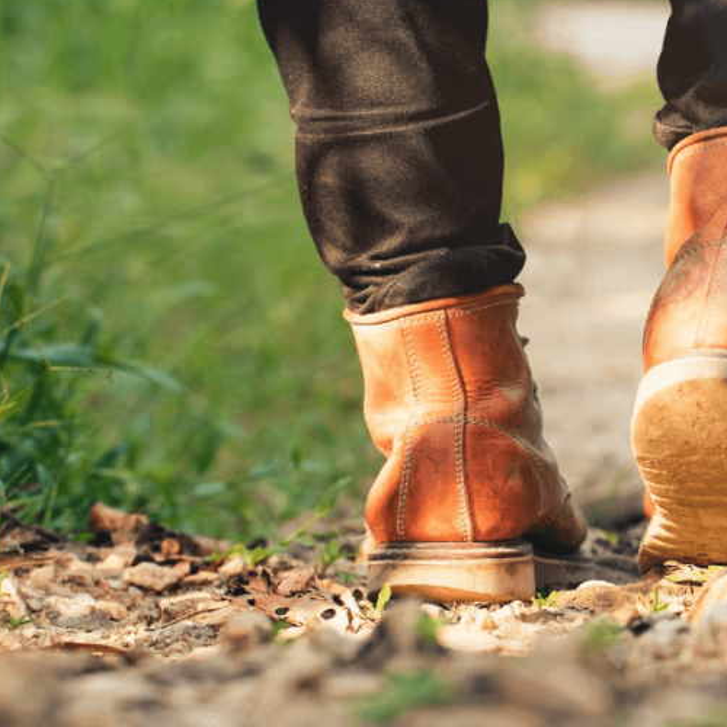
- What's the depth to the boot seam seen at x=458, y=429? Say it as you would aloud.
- eight hundred fifty-four millimetres
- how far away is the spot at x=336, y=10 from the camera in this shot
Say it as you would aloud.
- eight hundred twenty-five millimetres
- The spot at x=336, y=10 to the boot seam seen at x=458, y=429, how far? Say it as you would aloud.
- two hundred thirty-five millimetres
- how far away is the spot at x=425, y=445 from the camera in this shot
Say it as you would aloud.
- eight hundred fifty-two millimetres
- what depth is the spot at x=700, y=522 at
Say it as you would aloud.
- eight hundred six millimetres
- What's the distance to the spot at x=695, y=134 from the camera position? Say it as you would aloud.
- eight hundred forty millimetres
